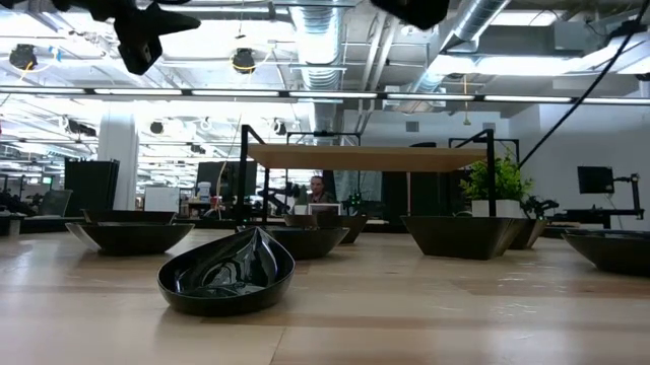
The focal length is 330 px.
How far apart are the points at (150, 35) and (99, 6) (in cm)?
5.2
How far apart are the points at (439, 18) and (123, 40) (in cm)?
33.8
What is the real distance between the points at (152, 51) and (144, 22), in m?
0.079
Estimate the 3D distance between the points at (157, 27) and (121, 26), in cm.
4.4
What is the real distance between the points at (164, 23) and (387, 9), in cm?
24.1
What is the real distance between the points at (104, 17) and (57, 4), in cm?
4.6
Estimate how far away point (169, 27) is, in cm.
34.9
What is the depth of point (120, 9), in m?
0.357
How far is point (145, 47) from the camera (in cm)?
40.0
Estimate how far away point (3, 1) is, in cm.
34.8
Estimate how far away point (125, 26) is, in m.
0.354
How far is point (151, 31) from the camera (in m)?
0.351
